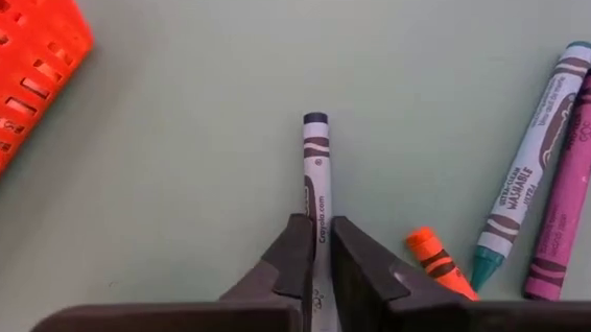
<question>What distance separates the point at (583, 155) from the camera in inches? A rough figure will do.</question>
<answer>4 inches</answer>
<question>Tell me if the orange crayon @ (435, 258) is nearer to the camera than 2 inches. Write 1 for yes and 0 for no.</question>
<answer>0</answer>
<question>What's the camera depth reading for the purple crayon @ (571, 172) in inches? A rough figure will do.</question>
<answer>4 inches</answer>
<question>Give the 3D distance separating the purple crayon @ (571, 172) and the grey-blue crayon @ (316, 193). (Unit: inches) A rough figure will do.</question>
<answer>3 inches</answer>
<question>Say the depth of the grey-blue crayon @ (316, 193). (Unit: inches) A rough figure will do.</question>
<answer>4 inches</answer>
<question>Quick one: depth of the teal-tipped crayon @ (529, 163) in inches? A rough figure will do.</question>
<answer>4 inches</answer>
